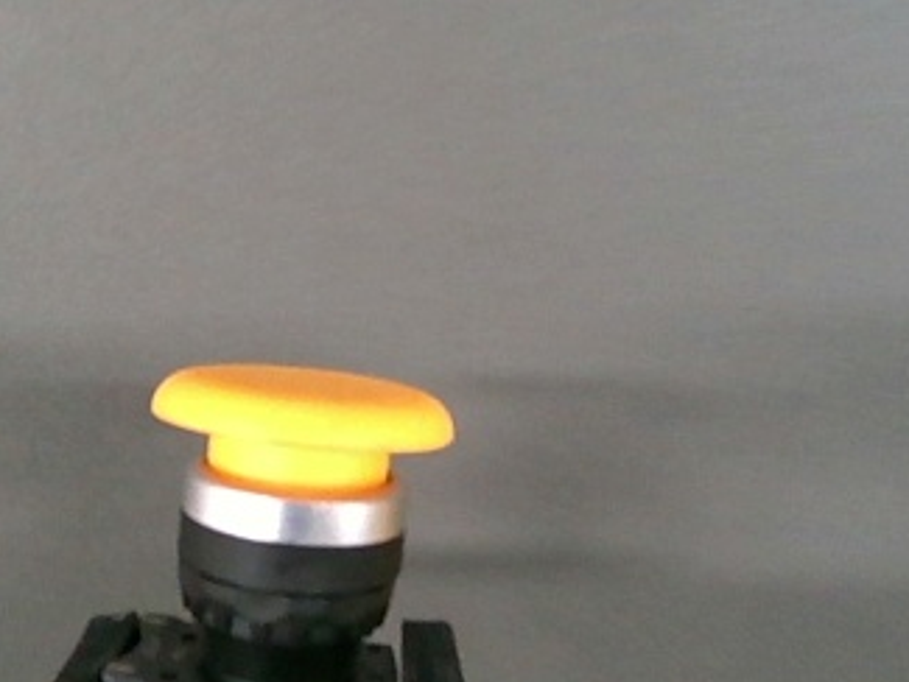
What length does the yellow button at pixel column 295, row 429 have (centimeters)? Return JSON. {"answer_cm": 3.6}
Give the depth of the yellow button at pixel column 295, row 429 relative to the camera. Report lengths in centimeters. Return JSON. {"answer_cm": 12.9}
